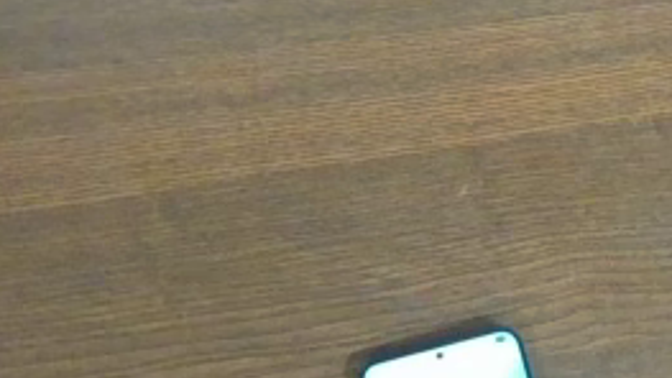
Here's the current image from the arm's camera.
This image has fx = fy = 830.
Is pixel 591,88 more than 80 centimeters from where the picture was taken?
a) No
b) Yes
a) No
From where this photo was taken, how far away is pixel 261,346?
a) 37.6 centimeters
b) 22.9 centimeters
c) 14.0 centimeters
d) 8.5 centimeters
a) 37.6 centimeters
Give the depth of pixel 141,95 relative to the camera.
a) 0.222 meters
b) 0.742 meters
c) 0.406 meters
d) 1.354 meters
c) 0.406 meters
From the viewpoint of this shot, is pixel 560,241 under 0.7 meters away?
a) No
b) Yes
b) Yes
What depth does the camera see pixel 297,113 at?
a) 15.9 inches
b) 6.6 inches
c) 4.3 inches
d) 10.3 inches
a) 15.9 inches
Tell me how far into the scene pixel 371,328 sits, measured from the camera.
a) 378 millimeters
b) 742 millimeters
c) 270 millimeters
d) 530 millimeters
a) 378 millimeters
